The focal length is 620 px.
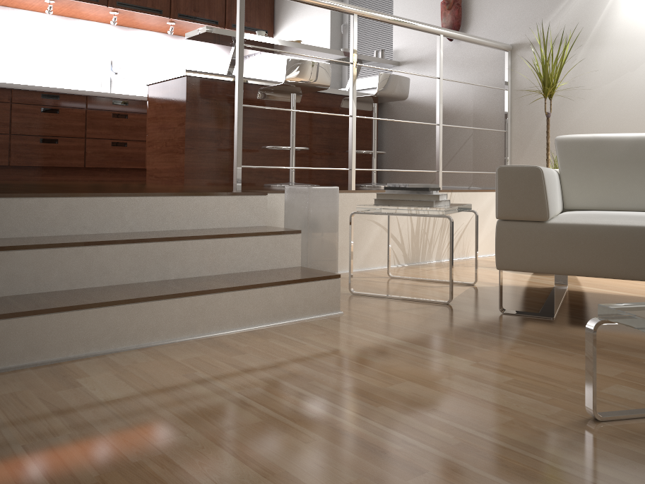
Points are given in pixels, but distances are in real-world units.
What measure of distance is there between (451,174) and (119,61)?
341 centimetres

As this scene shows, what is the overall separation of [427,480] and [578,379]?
2.48 ft

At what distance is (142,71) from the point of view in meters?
6.26

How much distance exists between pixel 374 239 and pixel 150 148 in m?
1.99

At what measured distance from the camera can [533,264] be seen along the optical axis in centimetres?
229

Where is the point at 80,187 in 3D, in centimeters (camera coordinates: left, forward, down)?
(122, 309, -27)

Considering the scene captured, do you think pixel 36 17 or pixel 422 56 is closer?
pixel 422 56

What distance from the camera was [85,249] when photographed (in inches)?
80.0

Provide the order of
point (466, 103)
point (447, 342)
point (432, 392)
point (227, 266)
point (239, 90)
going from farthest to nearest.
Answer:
point (466, 103), point (239, 90), point (227, 266), point (447, 342), point (432, 392)

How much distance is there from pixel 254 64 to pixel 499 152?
342cm

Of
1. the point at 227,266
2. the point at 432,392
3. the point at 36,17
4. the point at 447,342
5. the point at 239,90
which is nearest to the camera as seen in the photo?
the point at 432,392

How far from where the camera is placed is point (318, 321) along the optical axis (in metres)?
2.31

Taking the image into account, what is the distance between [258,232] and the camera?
97.0 inches

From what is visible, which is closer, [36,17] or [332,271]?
[332,271]

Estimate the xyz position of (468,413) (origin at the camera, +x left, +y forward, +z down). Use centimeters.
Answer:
(-33, 146, 38)

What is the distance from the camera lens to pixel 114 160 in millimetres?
5551

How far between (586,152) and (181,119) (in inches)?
103

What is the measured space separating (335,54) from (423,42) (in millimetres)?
796

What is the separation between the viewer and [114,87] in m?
5.89

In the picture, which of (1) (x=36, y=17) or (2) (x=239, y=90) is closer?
(2) (x=239, y=90)

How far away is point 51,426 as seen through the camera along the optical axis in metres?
1.34

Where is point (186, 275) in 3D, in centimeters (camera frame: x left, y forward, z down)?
(50, 228, 12)

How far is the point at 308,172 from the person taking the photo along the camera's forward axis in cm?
486
